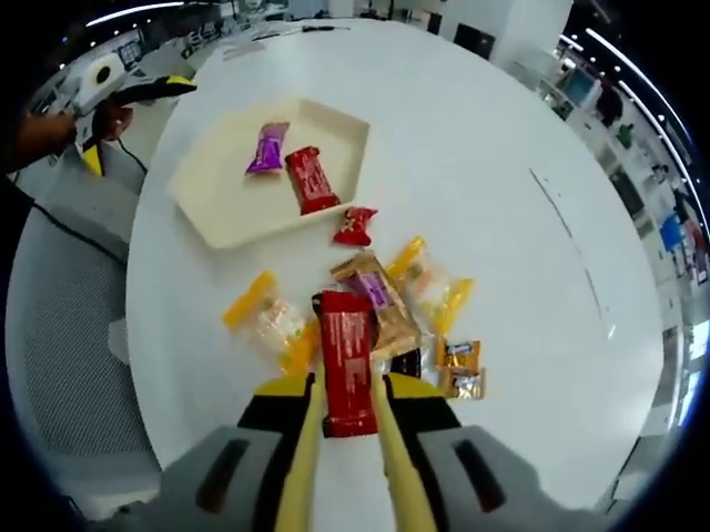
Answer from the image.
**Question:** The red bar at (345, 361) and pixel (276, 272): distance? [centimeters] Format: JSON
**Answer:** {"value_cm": 9.7}

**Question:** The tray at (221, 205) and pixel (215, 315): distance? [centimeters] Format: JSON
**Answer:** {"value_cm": 10.9}

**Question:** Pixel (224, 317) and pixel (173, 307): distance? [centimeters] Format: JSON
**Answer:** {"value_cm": 6.2}

